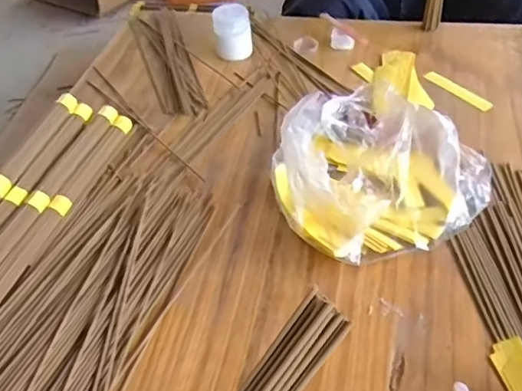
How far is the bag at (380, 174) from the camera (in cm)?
59.9
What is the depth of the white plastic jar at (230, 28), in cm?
83.8
